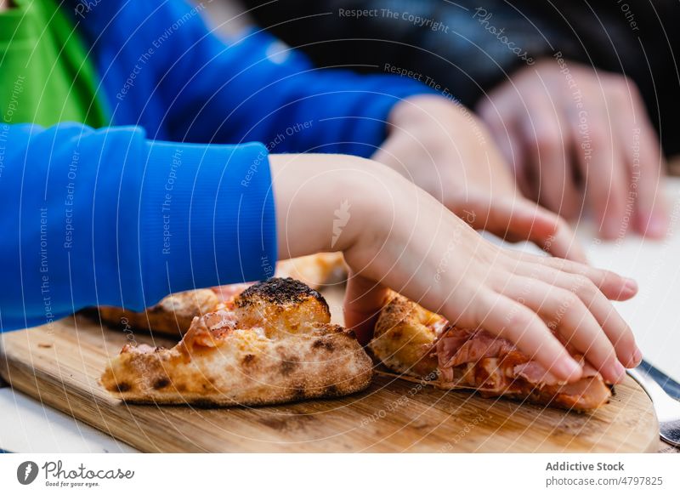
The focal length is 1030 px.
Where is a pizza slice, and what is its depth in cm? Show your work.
Location: (248, 355)
Edges: (100, 380), (355, 339)
Apparent span = √((355 − 100)² + (380 − 339)²) = 258 px
Physical span ≈ 10.5 cm
Distance = focal length × physical span ÷ apparent span = 1030 × 10.5 ÷ 258 = 41.9 cm
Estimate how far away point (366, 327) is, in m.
0.463
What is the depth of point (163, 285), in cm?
41.2
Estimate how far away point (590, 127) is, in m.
0.526
